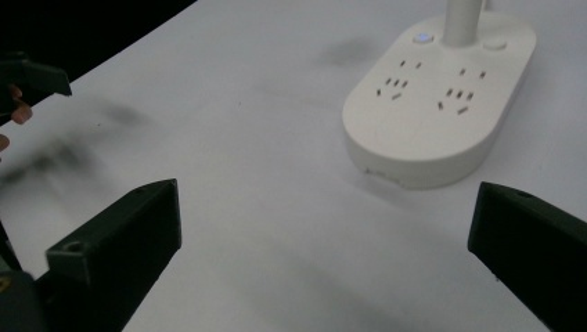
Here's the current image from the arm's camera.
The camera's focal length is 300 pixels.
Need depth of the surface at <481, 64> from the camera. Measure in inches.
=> ~8.1 in
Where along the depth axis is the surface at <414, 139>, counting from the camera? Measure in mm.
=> ~181 mm
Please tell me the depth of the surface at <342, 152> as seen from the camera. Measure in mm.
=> ~230 mm
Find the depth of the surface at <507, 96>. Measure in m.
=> ~0.182 m
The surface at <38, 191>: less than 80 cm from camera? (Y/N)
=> Y
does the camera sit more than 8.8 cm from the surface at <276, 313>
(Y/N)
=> Y
